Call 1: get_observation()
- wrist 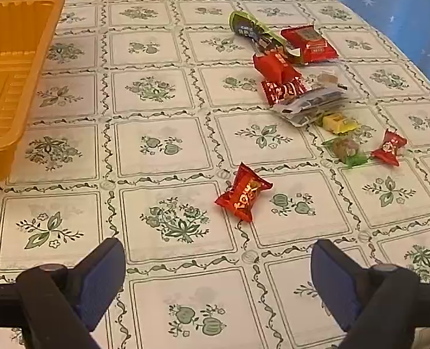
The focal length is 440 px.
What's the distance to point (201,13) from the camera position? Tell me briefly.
About 60.1 cm from the camera.
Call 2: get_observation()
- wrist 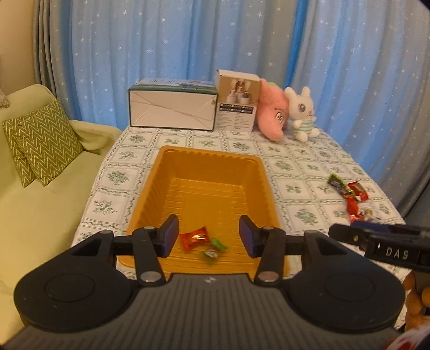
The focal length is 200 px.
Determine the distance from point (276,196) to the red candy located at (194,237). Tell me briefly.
Close to 21.8 cm.
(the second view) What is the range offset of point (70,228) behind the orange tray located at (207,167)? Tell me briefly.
by 22.5 cm
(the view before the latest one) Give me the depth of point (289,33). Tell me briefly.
Roughly 55.5 cm.
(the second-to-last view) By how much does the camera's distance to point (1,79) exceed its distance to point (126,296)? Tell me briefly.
Point (1,79) sits 15.5 cm further back.
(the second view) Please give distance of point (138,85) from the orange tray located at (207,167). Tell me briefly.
38.2 cm or so.
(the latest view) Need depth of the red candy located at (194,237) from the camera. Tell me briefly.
It's about 30.0 cm away.
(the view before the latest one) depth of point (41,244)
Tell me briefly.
32.3 cm or so.
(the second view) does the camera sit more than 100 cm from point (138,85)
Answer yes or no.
No.
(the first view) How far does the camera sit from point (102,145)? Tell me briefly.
Roughly 40.4 cm from the viewpoint.
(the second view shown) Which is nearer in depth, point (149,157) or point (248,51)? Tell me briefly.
It looks like point (149,157) is nearer.
